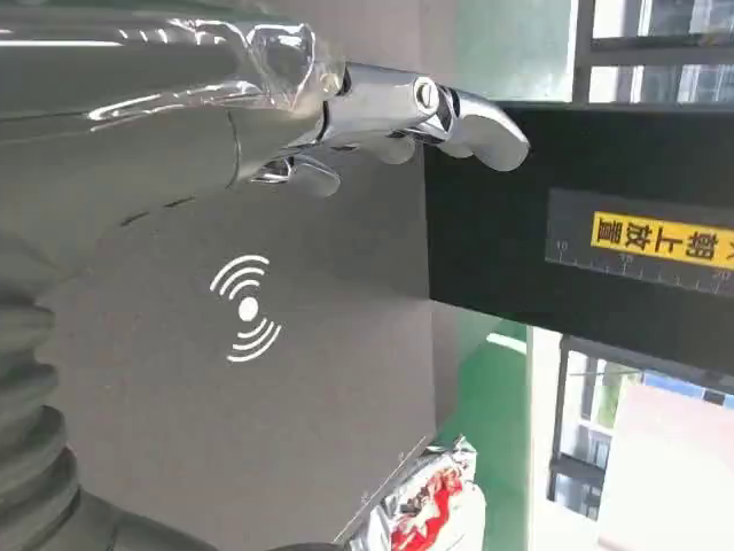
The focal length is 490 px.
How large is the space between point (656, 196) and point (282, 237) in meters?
0.198

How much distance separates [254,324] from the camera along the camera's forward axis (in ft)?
0.802

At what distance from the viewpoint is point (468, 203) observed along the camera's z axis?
0.325 metres

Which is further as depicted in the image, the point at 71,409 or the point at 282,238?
the point at 282,238

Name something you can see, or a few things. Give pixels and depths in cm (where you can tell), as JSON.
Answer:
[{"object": "parcel", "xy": [432, 505]}, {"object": "black column", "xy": [658, 254], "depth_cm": 25.8}]

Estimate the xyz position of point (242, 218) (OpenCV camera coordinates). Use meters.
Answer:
(-0.056, -0.026, 0.229)

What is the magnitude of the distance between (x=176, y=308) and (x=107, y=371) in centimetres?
3.4

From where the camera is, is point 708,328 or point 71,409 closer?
point 71,409

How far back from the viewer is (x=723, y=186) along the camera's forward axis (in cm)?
23.0

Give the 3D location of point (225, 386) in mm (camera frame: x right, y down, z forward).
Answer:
(-66, 52, 235)

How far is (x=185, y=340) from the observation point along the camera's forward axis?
0.694ft

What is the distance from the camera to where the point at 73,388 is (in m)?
0.175

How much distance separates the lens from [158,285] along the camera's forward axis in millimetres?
197

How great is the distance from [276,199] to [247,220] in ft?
0.072

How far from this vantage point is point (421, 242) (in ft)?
1.201

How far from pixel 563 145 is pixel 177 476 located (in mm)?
260

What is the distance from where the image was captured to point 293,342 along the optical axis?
10.66 inches

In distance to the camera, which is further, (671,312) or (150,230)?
(671,312)
